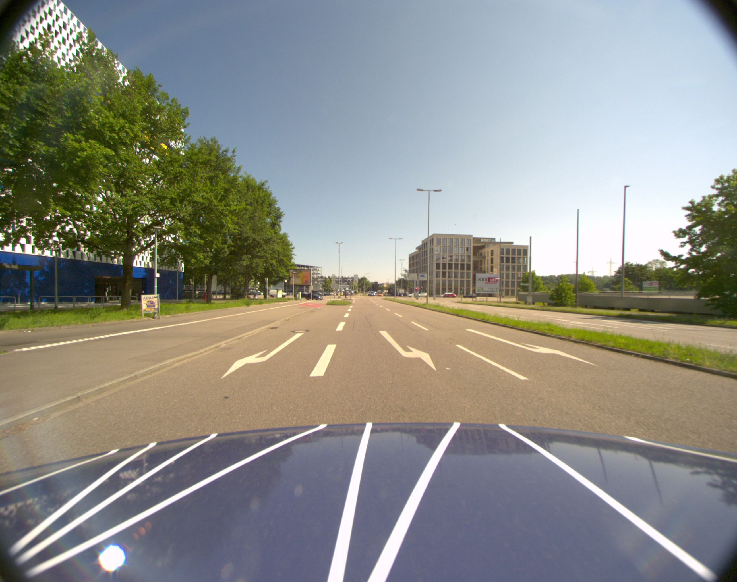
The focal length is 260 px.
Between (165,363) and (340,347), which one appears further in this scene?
(340,347)

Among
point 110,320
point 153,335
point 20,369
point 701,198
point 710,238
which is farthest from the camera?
point 701,198

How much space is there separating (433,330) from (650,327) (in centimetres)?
1233

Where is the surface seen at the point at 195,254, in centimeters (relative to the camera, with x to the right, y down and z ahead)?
(-1445, -329, 2146)

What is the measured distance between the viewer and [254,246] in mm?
31847

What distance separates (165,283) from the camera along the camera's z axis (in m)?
39.9

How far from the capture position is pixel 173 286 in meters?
41.7

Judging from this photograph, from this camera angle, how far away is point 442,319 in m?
15.3

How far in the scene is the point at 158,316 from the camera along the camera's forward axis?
1294 centimetres

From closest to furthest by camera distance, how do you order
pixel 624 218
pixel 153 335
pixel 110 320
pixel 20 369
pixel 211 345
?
pixel 20 369, pixel 211 345, pixel 153 335, pixel 110 320, pixel 624 218

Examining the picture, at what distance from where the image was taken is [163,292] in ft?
129

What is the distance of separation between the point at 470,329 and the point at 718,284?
834 inches

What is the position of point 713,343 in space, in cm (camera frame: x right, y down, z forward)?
(1225, 175, 923)

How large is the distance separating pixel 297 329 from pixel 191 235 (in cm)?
1069

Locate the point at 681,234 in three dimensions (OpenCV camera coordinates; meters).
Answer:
(23.61, -4.47, 19.64)

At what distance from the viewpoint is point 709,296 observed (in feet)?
63.7

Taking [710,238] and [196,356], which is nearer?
[196,356]

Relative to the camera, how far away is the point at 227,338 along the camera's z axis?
949cm

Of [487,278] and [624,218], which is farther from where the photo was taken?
[487,278]

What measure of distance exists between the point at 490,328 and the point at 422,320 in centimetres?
443

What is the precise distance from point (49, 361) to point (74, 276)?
30686 mm

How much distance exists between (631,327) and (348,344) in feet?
49.7

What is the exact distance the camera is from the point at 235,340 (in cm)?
907
